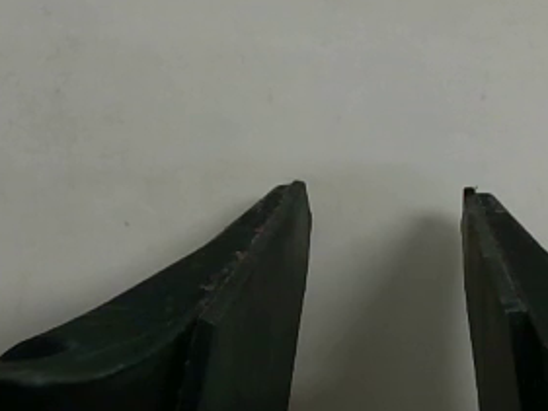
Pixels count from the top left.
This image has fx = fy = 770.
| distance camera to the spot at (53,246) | 15.4 centimeters |
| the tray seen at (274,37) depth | 17.1 centimeters |
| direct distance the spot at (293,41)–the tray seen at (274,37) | 0.4 centimeters |
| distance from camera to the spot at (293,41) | 17.1 centimeters |
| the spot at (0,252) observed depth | 15.3 centimeters |
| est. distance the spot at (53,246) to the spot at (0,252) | 0.9 centimeters |
